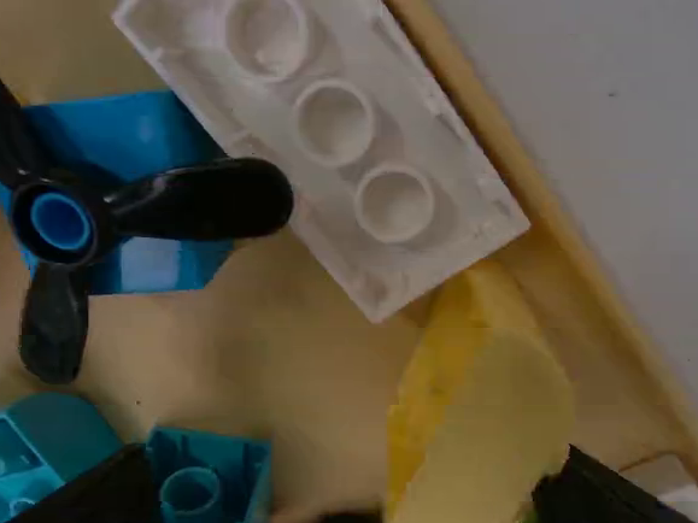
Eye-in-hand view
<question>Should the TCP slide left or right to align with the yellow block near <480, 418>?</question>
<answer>Right</answer>
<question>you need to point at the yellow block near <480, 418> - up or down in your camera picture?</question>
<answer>Up</answer>
